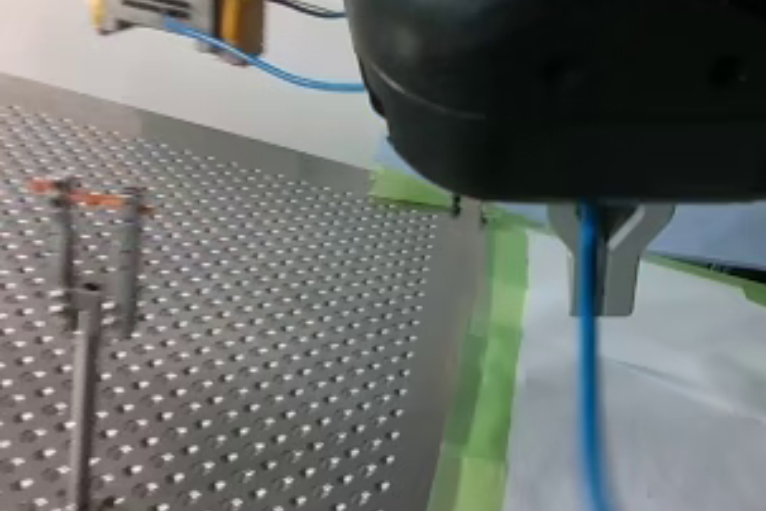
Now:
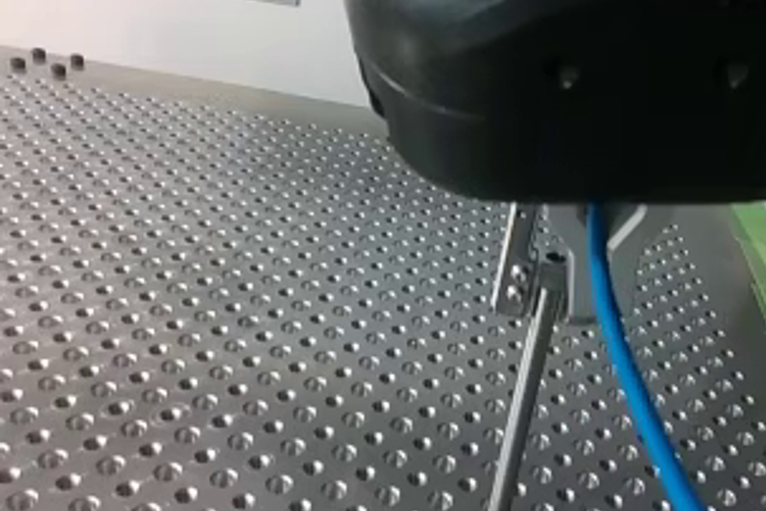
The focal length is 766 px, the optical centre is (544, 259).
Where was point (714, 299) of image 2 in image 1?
[422, 325]
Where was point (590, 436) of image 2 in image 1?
[226, 433]
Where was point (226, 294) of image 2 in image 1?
out of view
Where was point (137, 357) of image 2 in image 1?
out of view
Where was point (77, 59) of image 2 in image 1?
out of view
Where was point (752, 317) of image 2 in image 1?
[446, 343]
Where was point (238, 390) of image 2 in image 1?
out of view
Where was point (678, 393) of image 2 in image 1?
[334, 403]
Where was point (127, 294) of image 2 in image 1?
out of view
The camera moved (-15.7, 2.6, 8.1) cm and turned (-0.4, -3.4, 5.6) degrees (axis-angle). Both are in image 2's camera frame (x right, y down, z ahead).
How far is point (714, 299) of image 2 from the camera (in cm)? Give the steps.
Same point in image 1: (422, 325)
Lens distortion: small
With the camera's turn undone = (422, 325) rotated by (0.4, 3.4, -5.6) degrees = (475, 328)
Shift in x = 475 − 714 = -239 px
Pixels from centre = 475 − 544 = -69 px
Depth = (focal length × move right − pixels from centre × move ahead) / shift = (766 × (-15.7) − (-69) × 8.1) / (-239) = (-12026.2 − (-558.9)) / (-239) = -11467.3 / (-239) = 48.0 cm
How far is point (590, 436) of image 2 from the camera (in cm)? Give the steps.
Same point in image 1: (226, 433)
Lens distortion: small
With the camera's turn undone = (226, 433) rotated by (0.4, 3.4, -5.6) degrees = (296, 451)
Shift in x = 296 − 590 = -294 px
Pixels from centre = 296 − 544 = -248 px
Depth = (focal length × move right − pixels from centre × move ahead) / shift = (766 × (-15.7) − (-248) × 8.1) / (-294) = (-12026.2 − (-2008.8)) / (-294) = -10017.4 / (-294) = 34.1 cm
